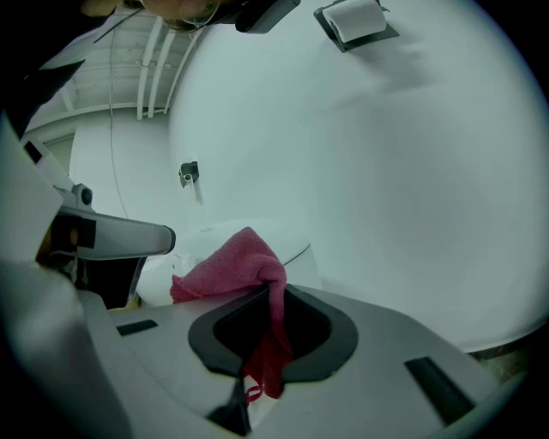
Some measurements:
please estimate depth for point (351, 252)
Report lengths in centimetres. Round it. Just the number. 29
distance the pink cloth near (231, 262) and point (236, 216)
Report lengths in centimetres. Round it. Just the number. 52
What is the distance between the camera and point (270, 176) in centimetres? Round it. Just the number. 40
Looking at this photo, would you say the pink cloth near (231, 262) is nearer to the camera than point (223, 107)? yes
What's the z-distance of point (241, 160) from the camera in centimetres? Round it. Just the number. 48
Check whether the distance from the camera to point (177, 226) exceeds 70 centimetres. yes
Compute the depth of point (236, 216) in camera coordinates. Report lengths in centimetres. Round it. Just the number. 59
